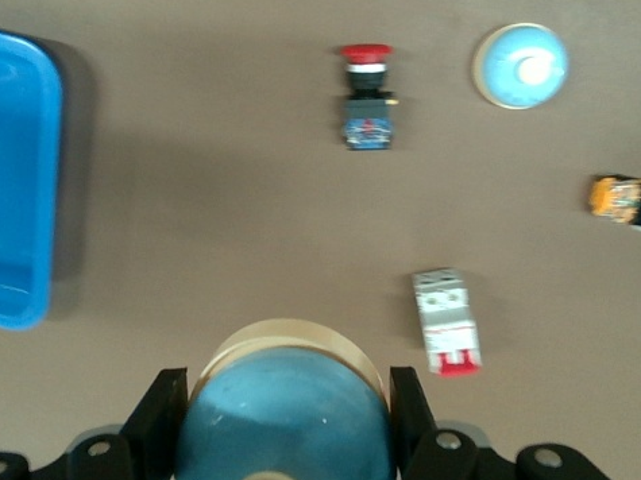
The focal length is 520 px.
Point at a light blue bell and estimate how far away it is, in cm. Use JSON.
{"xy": [286, 446], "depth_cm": 12.3}
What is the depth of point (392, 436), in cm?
14.1
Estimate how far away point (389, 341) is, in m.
0.486
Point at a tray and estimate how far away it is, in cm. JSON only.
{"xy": [42, 143], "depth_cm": 41.9}
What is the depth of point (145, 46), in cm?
42.0
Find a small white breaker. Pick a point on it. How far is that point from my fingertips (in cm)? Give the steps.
Where the fingertips would meet: pixel (287, 388), depth ≈ 16.4 cm
Small white breaker: pixel (446, 321), depth ≈ 41.1 cm
Forward = object depth − fingertip depth = 41.1 − 16.4 = 24.7 cm
Right of the fingertips ≈ 10.9 cm
Down from the fingertips ≈ 3.7 cm
Total distance = √(forward² + right² + down²) = √(24.7² + 10.9² + 3.7²) = 27.3 cm
